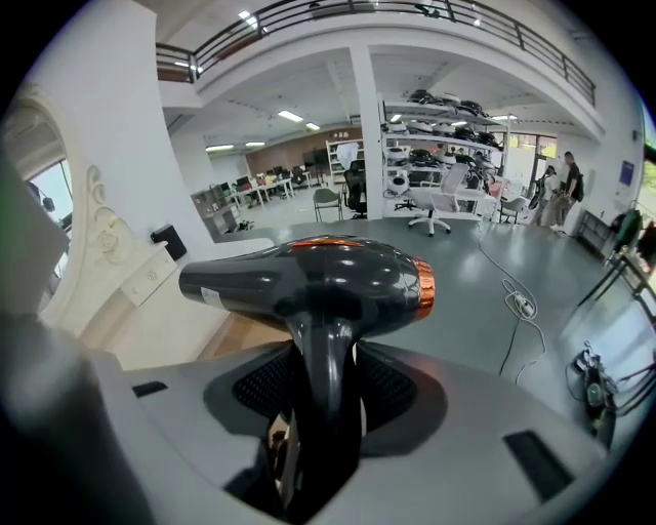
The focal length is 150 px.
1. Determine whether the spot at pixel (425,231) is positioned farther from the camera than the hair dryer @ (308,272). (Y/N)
Y.
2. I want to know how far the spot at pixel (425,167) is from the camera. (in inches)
About 64.4 in.
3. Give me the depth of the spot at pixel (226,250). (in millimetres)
About 391 mm.
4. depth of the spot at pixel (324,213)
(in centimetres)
About 306.5 cm.
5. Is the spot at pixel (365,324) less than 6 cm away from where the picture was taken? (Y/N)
N.
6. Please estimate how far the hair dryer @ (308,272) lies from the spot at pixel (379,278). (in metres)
About 0.049 m.
